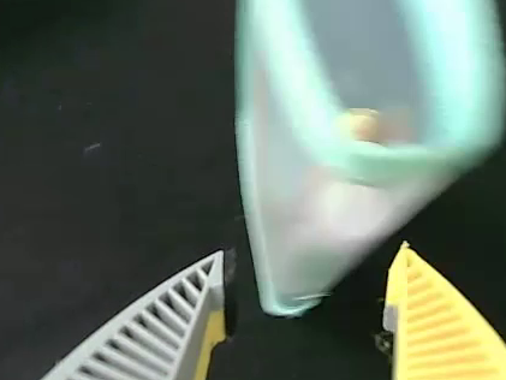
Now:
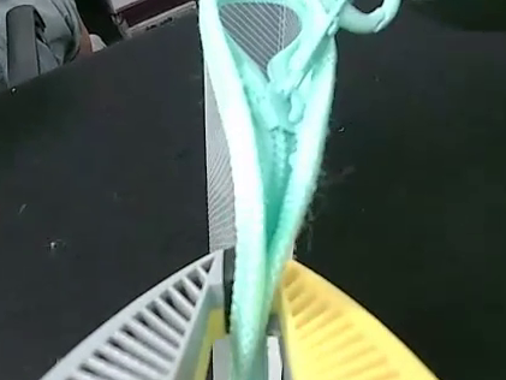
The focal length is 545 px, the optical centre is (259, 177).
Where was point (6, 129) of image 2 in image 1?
[52, 19]
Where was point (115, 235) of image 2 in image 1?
[154, 145]
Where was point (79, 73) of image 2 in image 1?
out of view
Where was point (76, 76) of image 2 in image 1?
out of view
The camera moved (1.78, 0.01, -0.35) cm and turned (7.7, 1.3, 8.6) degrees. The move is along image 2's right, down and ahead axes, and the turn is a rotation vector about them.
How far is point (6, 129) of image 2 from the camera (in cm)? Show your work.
In image 1: (52, 19)
Lens distortion: small
With the camera's turn undone = (52, 19) rotated by (-7.7, -1.3, -8.6) degrees = (28, 127)
Parallax in x = 28 − 6 = 22 px
Pixels from centre = 28 − 259 = -231 px
Depth = (focal length × move right − pixels from centre × move ahead) / parallax = (545 × 1.78 − (-231) × (-0.35)) / 22 = (970.1 − 80.85) / 22 = 889.25 / 22 = 40.4 cm
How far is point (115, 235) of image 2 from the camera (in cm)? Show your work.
In image 1: (154, 145)
Lens distortion: small
With the camera's turn undone = (154, 145) rotated by (-7.7, -1.3, -8.6) degrees = (143, 235)
Parallax in x = 143 − 115 = 28 px
Pixels from centre = 143 − 259 = -116 px
Depth = (focal length × move right − pixels from centre × move ahead) / parallax = (545 × 1.78 − (-116) × (-0.35)) / 28 = (970.1 − 40.6) / 28 = 929.5 / 28 = 33.2 cm
